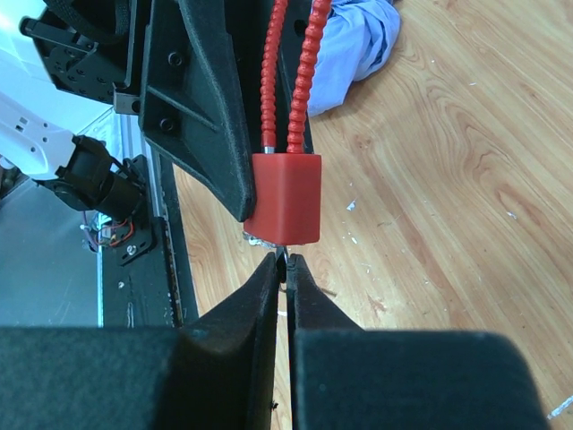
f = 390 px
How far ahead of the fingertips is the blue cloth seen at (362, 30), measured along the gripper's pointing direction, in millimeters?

Roughly 386 mm.

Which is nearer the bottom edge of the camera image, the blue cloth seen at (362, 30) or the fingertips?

The fingertips.

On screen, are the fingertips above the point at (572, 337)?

Yes.

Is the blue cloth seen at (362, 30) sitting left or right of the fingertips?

Right.

